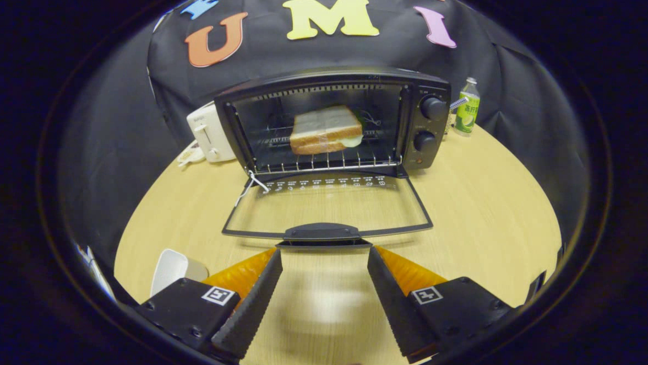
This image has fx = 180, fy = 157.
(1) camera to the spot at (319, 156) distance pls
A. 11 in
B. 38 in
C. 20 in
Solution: A
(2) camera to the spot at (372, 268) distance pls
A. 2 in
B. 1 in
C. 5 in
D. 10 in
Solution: C
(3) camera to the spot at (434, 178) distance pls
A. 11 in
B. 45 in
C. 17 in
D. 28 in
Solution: A
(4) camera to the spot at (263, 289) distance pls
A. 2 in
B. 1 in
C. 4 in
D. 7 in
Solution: C
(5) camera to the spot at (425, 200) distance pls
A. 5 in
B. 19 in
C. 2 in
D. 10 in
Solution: D
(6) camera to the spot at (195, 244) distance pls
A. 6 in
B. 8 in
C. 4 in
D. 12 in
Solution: B
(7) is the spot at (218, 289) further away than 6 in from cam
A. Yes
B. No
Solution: B
